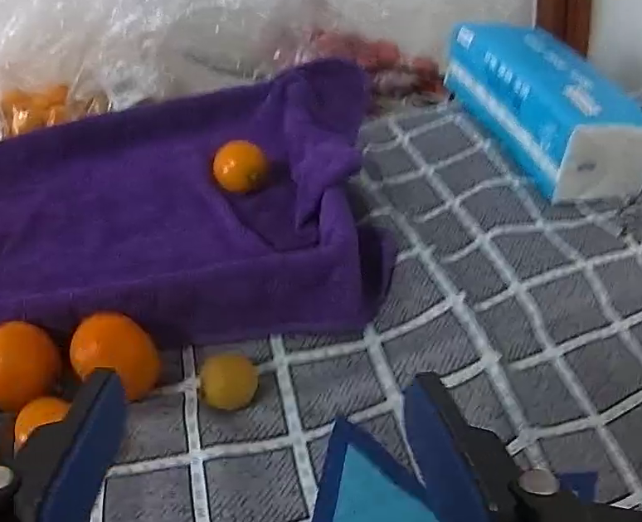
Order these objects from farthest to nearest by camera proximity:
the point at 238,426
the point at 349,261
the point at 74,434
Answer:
the point at 349,261 > the point at 238,426 > the point at 74,434

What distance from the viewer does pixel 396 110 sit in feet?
1.239

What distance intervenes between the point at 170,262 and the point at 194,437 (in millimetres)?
109

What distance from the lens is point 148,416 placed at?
0.669ft

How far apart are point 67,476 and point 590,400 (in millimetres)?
195

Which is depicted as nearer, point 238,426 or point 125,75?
point 238,426

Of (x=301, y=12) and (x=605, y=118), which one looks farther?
(x=301, y=12)

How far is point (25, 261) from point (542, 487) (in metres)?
0.307

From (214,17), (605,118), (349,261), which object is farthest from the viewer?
(214,17)

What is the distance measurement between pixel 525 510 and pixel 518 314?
16.2 centimetres

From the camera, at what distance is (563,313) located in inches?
8.71

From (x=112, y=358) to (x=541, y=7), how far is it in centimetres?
59.8

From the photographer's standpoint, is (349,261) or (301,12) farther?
(301,12)

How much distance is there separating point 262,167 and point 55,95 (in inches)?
10.19

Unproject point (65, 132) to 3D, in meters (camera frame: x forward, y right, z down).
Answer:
(0.357, -0.199, -0.101)

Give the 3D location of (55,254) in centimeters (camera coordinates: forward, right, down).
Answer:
(28.5, -16.3, -0.3)

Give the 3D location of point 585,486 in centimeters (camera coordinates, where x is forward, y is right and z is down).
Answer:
(15.4, 9.7, 8.1)

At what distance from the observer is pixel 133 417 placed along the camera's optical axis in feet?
0.669

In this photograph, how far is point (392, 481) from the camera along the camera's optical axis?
17.6 centimetres

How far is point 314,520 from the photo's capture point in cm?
16.7

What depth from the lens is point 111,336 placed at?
0.648 feet

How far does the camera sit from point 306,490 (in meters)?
0.177

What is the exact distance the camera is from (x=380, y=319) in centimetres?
23.7
